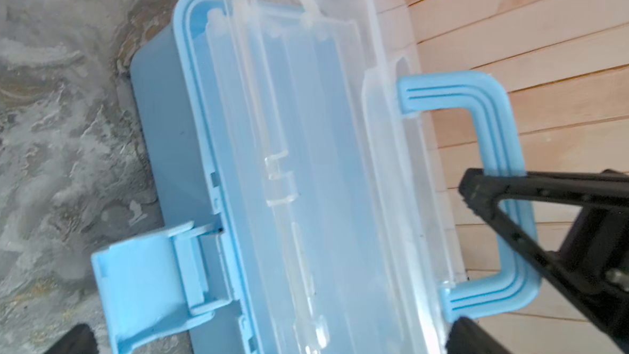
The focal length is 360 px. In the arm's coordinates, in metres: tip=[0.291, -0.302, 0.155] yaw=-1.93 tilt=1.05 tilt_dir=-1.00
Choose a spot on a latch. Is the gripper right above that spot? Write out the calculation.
Latch: at (146, 282)
Where the gripper would land: (113, 309)
Error right in the picture ≈ 0.011 m
Error up in the picture ≈ 0.010 m
Picture right, in the arm's axes = (cos(yaw), sin(yaw)) = (cos(-1.93), sin(-1.93)) = (-0.352, -0.936)
Picture up, in the arm's axes = (-sin(yaw), cos(yaw)) = (0.936, -0.352)
Move = error right × picture right + error up × picture up = 0.011 × (-0.352, -0.936) + 0.010 × (0.936, -0.352) = (0.005, -0.014) m
Target = tip + move = (0.291, -0.302) + (0.005, -0.014) = (0.296, -0.316) m
Length of the move = √(0.005² + (-0.014)²) = 0.015 m
Lined up (within 0.02 m)? 0.015 < 0.02, so yes
